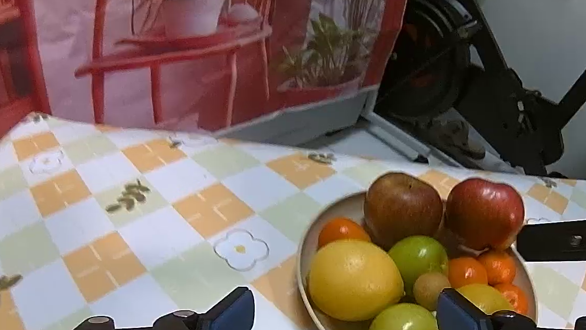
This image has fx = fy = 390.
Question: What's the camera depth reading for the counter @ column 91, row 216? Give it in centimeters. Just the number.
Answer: 29.0

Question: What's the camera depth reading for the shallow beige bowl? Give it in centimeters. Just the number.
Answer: 25.9

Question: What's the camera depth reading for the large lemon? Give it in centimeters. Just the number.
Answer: 23.5

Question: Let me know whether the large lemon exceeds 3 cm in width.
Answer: yep

